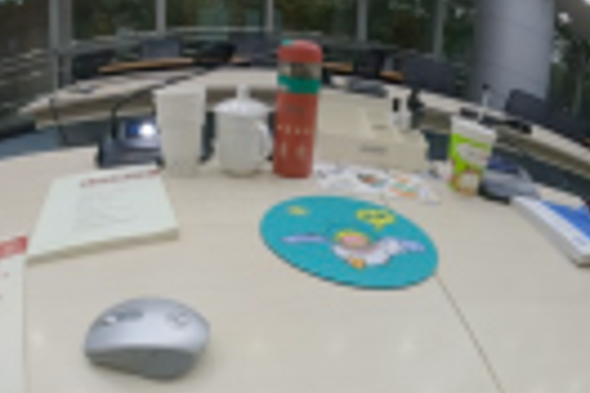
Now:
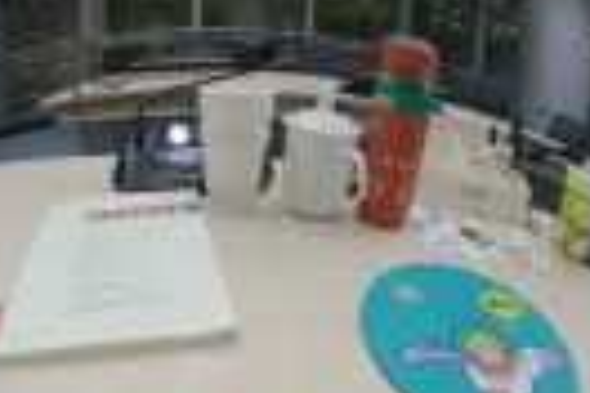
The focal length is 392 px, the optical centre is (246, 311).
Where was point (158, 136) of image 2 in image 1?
[128, 128]
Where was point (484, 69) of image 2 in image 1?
[447, 51]
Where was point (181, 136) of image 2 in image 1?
[148, 129]
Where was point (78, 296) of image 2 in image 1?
[80, 224]
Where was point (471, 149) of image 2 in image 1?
[374, 117]
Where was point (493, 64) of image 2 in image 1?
[459, 47]
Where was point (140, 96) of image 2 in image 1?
[112, 99]
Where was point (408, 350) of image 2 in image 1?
[289, 237]
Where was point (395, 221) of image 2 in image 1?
[300, 171]
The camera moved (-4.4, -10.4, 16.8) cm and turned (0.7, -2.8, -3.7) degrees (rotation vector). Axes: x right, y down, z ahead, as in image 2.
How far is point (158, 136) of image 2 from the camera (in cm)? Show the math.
Match in image 1: (128, 128)
Lens distortion: too large to triangulate
Depth by eye ~ 51.4 cm
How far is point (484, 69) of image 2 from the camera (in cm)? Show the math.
Match in image 1: (447, 51)
Lens distortion: too large to triangulate
Depth by eye ~ 405.1 cm
